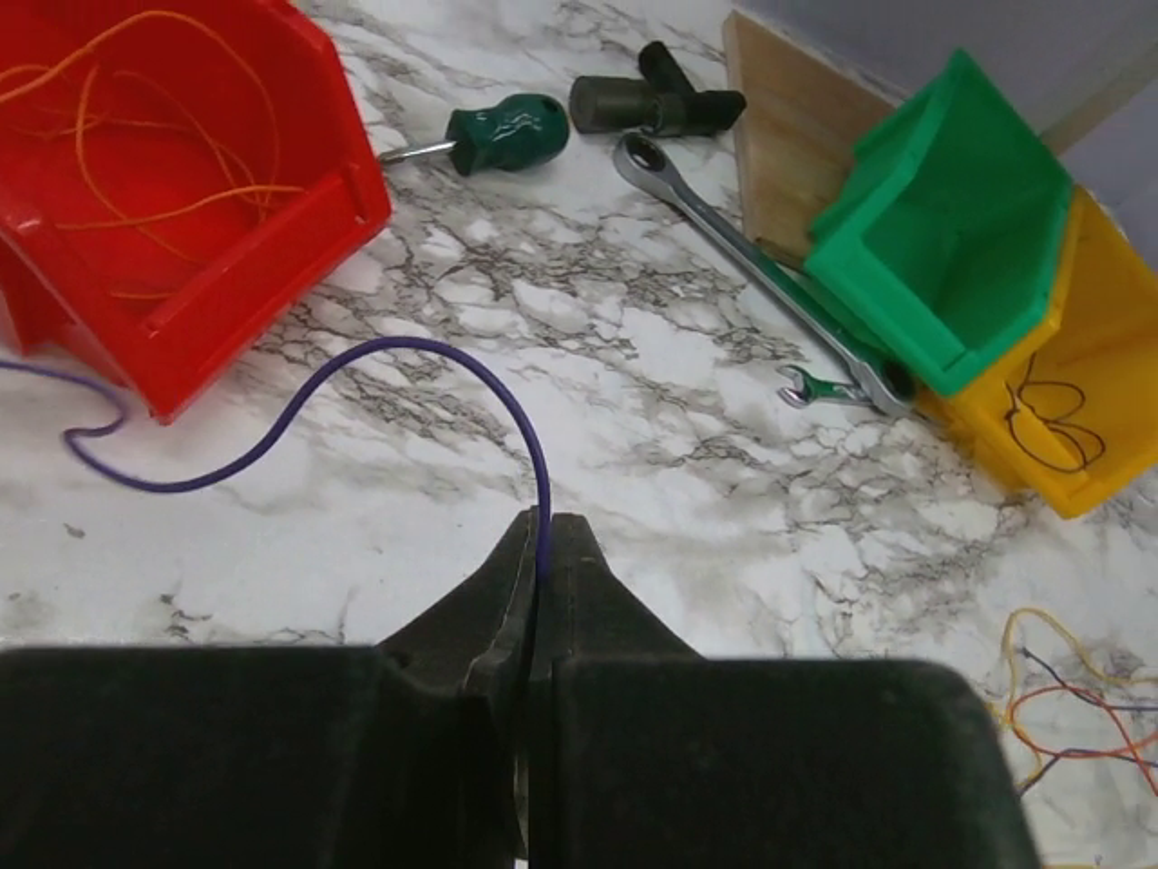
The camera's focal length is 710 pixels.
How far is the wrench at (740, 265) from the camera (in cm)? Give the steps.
Physical size ≈ 22.7 cm
Opposite edges: (616, 152), (905, 415)
Size in the image = √((905 - 616)² + (415 - 152)²) = 391 px
Depth = focal length · physical size / size in the image = 710 · 22.7 / 391 = 41.2 cm
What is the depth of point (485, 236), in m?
0.334
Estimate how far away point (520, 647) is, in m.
0.080
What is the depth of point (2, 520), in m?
0.203
